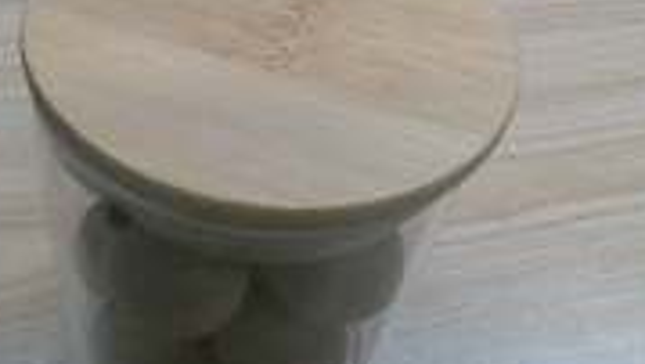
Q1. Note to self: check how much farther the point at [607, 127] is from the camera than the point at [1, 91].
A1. About 3.1 cm further away.

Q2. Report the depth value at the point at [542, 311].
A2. That's 18.7 cm.

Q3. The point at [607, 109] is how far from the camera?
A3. Depth: 23.6 cm.

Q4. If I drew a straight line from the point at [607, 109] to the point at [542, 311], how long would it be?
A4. That's roughly 7.7 cm.

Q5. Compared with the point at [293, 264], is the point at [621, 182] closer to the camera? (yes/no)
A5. no

